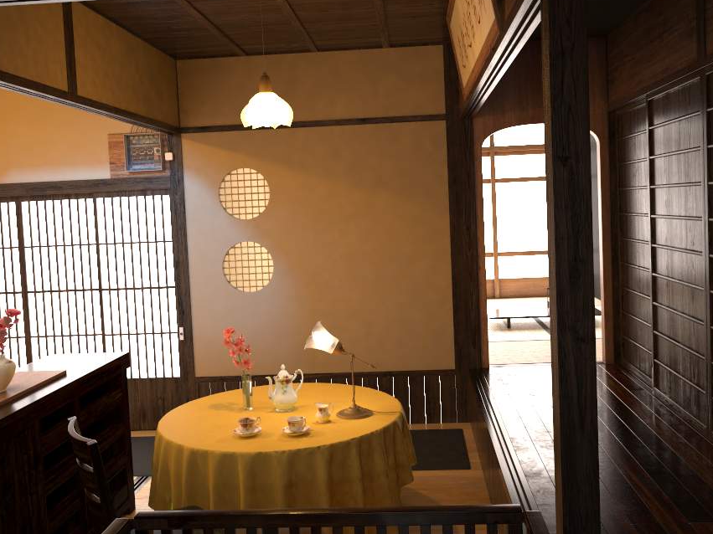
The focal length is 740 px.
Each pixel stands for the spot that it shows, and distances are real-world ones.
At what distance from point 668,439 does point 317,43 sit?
366 cm

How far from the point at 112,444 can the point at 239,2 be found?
2.76 metres

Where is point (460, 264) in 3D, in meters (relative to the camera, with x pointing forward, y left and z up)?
(5.93, -0.83, 0.02)

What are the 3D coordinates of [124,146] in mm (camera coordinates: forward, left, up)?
(6013, 1876, 980)

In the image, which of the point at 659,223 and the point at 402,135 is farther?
the point at 402,135

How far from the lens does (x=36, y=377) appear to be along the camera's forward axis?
3.84 metres

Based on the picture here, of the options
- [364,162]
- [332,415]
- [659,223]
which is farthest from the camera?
[364,162]

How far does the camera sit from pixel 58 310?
27.1ft

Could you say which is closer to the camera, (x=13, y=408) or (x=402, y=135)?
(x=13, y=408)

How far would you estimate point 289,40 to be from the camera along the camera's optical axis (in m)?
5.50

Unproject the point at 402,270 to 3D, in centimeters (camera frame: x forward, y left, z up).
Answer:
(598, -37, -3)

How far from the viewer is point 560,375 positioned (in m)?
2.07

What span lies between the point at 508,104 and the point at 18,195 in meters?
4.07

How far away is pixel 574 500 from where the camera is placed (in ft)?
6.89

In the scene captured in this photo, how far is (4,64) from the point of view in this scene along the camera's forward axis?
346 cm

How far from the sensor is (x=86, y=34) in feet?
14.3

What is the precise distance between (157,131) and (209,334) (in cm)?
171

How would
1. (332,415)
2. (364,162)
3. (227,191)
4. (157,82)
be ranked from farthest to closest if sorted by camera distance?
1. (227,191)
2. (364,162)
3. (157,82)
4. (332,415)

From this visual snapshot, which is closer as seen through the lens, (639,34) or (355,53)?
(639,34)

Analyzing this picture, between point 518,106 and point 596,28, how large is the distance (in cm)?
80

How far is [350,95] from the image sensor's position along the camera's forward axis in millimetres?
5894

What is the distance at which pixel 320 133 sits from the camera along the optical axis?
5940 mm

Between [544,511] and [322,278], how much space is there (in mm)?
3165
